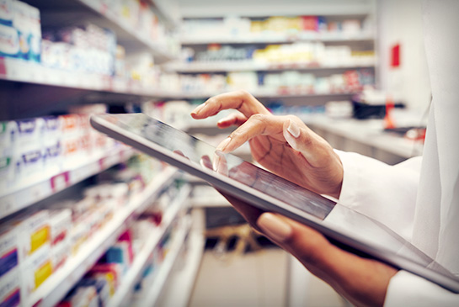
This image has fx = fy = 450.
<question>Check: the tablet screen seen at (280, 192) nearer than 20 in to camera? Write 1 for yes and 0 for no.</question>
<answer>1</answer>
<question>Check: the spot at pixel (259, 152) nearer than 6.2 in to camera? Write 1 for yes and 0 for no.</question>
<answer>0</answer>
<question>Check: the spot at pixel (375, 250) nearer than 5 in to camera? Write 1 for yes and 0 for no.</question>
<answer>0</answer>
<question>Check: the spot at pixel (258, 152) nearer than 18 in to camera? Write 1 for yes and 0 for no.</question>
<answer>1</answer>
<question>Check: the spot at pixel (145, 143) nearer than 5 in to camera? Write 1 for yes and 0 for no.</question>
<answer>0</answer>
